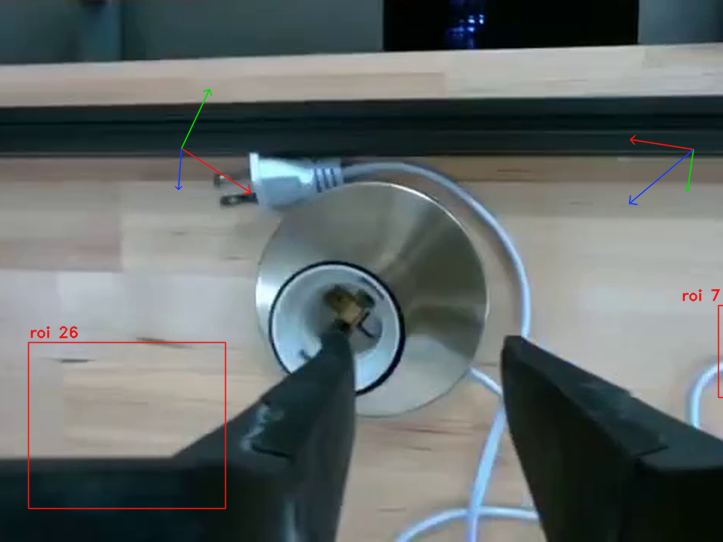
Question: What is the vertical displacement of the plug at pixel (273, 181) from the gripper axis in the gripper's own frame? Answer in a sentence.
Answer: The TCP, moving up or down in the tool frame to center on the plug at pixel (273, 181), needs to go 2.0 cm up.

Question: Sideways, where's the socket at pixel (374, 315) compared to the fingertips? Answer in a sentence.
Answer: The TCP must translate sideways to align with the socket at pixel (374, 315), by 1.5 cm left.

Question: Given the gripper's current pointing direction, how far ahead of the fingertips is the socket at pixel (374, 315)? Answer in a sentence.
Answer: In the gripper's forward direction, the gap from the tips to the socket at pixel (374, 315) measures 9.6 cm.

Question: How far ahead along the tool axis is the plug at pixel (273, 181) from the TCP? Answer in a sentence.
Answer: The remaining forward travel before the fingers are even with the plug at pixel (273, 181) is 10.9 cm.

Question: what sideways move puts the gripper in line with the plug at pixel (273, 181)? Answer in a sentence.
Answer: The left/right displacement of the plug at pixel (273, 181) relative to the tool tip is 5.7 cm left.

